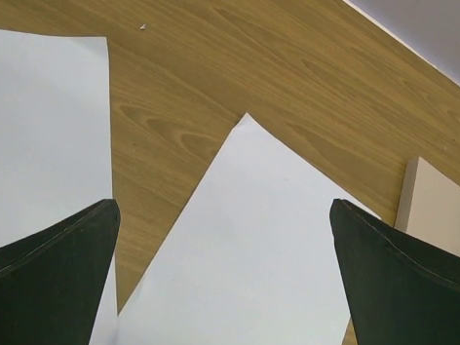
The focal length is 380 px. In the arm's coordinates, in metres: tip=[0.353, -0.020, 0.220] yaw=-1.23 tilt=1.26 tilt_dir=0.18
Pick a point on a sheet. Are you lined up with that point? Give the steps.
Sheet: at (19, 146)
Spot straight below the gripper: (127, 258)
Offset right in the image ≈ -0.095 m
Offset up in the image ≈ 0.085 m
Image right, in the arm's axes = (cos(yaw), sin(yaw)) = (cos(-1.23), sin(-1.23)) = (0.334, -0.942)
Image up, in the arm's axes = (-sin(yaw), cos(yaw)) = (0.942, 0.334)
Move = offset right × image right + offset up × image up = -0.095 × (0.334, -0.942) + 0.085 × (0.942, 0.334) = (0.048, 0.118) m
New position = tip + move = (0.353, -0.020) + (0.048, 0.118) = (0.401, 0.098) m
Distance to move = √(0.048² + 0.118²) = 0.127 m
Lined up (within 0.02 m)? 0.127 ≥ 0.02, so no
